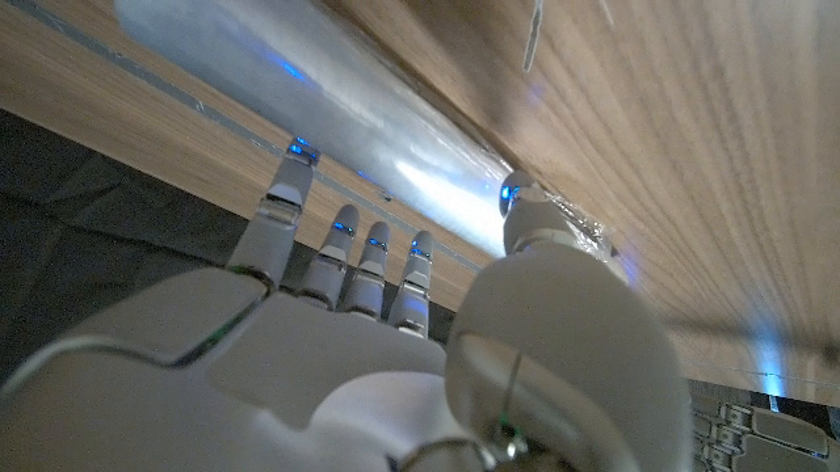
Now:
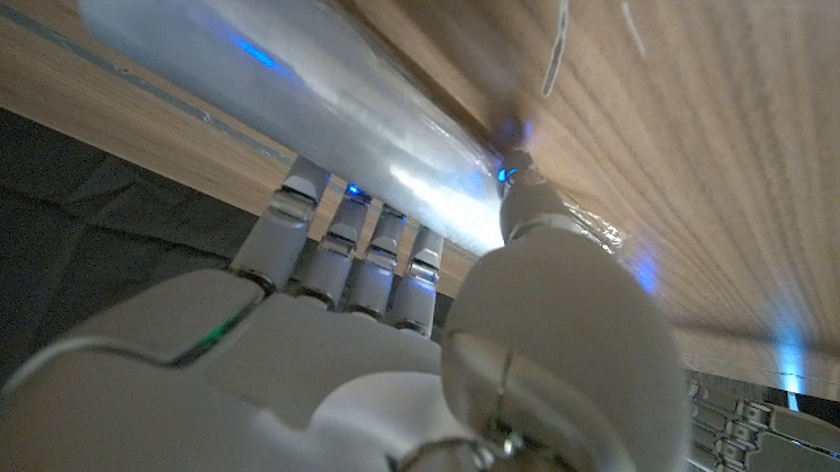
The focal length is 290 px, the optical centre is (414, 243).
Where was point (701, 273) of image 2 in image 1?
[678, 261]
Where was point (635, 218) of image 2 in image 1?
[614, 202]
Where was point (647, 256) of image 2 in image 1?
[627, 244]
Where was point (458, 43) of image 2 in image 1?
[445, 17]
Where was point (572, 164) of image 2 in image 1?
[554, 144]
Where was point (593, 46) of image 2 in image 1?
[568, 17]
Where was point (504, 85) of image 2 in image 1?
[488, 61]
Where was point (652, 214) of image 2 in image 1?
[630, 196]
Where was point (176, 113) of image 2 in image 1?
[168, 102]
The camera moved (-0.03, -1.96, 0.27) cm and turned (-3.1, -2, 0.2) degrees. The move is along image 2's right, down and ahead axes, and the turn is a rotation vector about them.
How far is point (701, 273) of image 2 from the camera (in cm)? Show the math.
Same point in image 1: (678, 261)
Lens distortion: small
Corrected for the turn = (678, 261) rotated by (3.1, 2, -0.2) degrees = (697, 245)
Parallax in y = 245 − 273 = -28 px
Pixels from centre = 245 − 243 = 2 px
Depth = (focal length × move down − pixels from centre × move ahead) ÷ parallax = (290 × (-1.96) − 2 × 0.27) ÷ (-28) = (-568.4 − 0.54) ÷ (-28) = -568.94 ÷ (-28) = 20.3 cm
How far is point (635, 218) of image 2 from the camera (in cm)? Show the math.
Same point in image 1: (614, 202)
Lens distortion: small
Corrected for the turn = (614, 202) rotated by (3.1, 2, -0.2) degrees = (631, 184)
Parallax in y = 184 − 218 = -34 px
Pixels from centre = 184 − 243 = -59 px
Depth = (focal length × move down − pixels from centre × move ahead) ÷ parallax = (290 × (-1.96) − (-59) × 0.27) ÷ (-34) = (-568.4 − (-15.93)) ÷ (-34) = -552.47 ÷ (-34) = 16.2 cm
